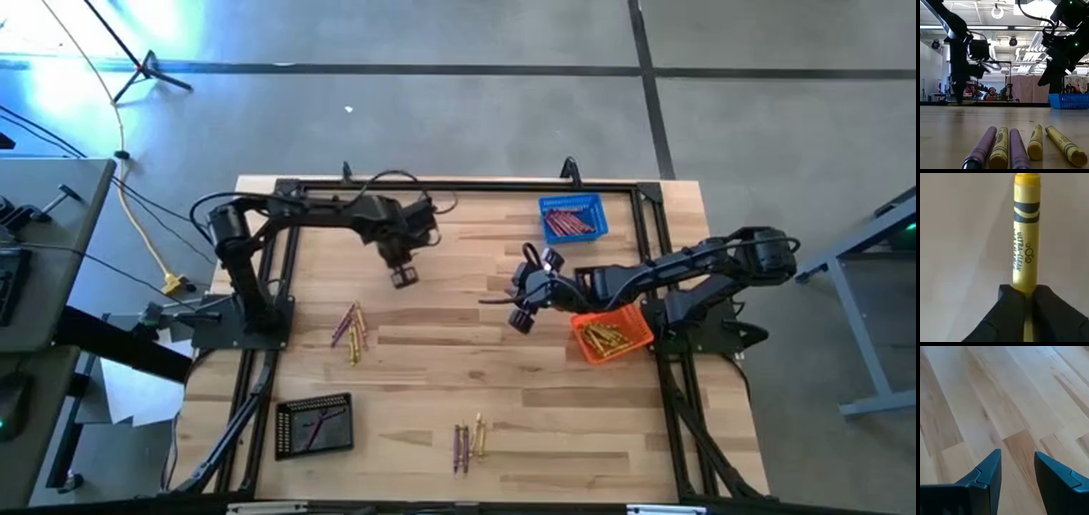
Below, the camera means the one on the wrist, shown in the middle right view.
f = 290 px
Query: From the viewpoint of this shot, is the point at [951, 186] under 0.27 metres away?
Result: yes
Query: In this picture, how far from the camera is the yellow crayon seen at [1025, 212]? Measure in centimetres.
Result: 9.0 centimetres
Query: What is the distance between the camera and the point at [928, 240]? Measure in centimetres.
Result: 12.2 centimetres
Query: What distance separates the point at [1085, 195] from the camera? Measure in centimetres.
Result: 11.1 centimetres
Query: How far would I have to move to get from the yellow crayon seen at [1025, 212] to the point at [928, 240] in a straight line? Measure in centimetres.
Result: 5.1 centimetres
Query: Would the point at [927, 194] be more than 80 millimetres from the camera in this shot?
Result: yes
